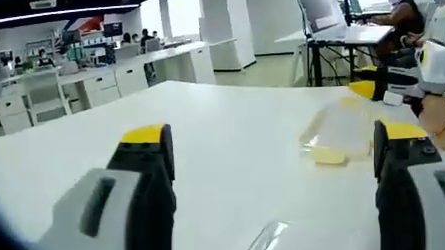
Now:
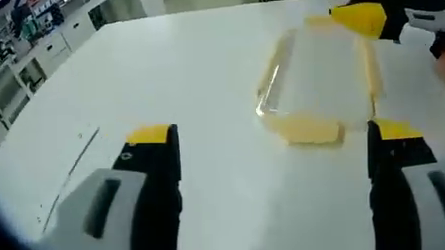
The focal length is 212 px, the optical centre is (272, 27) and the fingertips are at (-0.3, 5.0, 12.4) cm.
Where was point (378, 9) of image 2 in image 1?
[372, 84]
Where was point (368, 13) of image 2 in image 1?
[366, 86]
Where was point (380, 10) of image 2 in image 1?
[373, 84]
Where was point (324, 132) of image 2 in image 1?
[336, 157]
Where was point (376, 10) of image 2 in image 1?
[371, 84]
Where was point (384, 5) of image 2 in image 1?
[376, 82]
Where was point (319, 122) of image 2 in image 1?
[334, 151]
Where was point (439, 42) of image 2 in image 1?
[413, 104]
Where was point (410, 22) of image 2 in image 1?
[388, 90]
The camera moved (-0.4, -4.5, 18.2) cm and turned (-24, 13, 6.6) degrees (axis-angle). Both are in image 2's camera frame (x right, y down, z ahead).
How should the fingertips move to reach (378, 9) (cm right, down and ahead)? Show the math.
Match in image 1: (372, 84)
Lens distortion: too large to triangulate
Depth ≈ 16.4 cm
Right of the camera ≈ 9.1 cm
Down from the camera ≈ -1.5 cm
From the fingertips = (right, down, depth) − fingertips = (9.1, -1.5, 16.4) − (-0.3, 5.0, 12.4) = (9.4, -6.5, 4.0) cm
If I closed now, would that point be between the fingertips? no
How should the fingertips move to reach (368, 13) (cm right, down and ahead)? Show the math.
Match in image 1: (366, 86)
Lens distortion: too large to triangulate
Depth ≈ 16.5 cm
Right of the camera ≈ 8.1 cm
Down from the camera ≈ -1.2 cm
From the fingertips = (right, down, depth) − fingertips = (8.1, -1.2, 16.5) − (-0.3, 5.0, 12.4) = (8.4, -6.2, 4.1) cm
If I closed now, would that point be between the fingertips? no
